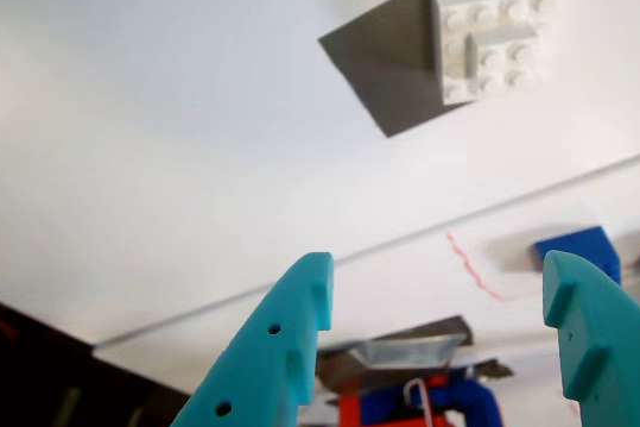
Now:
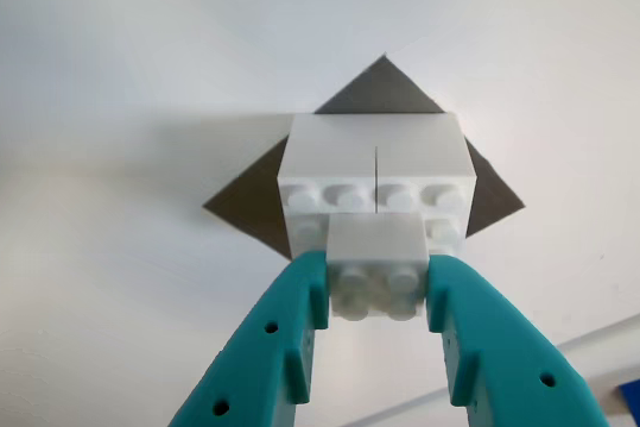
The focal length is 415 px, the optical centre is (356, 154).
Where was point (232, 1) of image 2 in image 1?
out of view
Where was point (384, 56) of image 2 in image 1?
out of view
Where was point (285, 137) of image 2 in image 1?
out of view
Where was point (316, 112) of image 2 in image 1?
out of view
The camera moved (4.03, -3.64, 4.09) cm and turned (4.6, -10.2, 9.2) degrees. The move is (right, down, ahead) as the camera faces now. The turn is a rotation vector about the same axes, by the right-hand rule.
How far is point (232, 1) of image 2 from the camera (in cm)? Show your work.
In image 1: out of view, so can't triangulate
Estimated depth ≈ 6.6 cm
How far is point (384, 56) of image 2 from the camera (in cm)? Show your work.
In image 1: out of view, so can't triangulate
Estimated depth ≈ 7.2 cm
